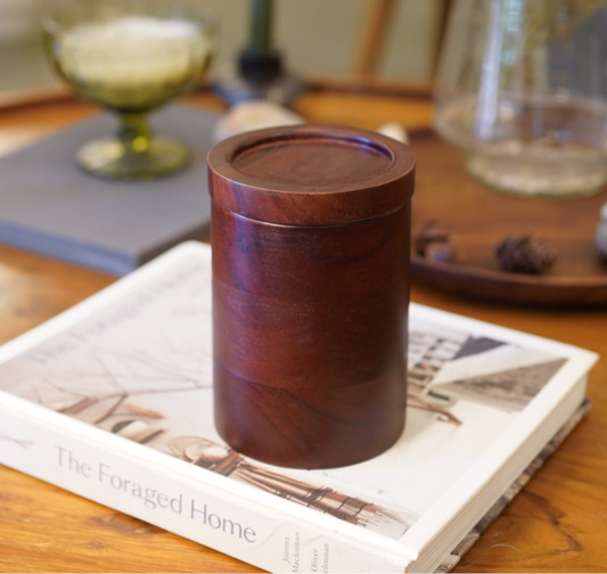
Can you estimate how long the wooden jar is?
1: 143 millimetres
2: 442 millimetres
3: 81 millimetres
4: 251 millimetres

1

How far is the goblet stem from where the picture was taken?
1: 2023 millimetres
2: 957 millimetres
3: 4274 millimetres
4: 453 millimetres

2

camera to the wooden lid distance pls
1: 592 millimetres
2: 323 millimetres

1

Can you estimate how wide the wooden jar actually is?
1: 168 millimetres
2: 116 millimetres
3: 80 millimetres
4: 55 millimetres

3

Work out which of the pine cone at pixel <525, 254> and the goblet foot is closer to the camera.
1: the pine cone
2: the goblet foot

1

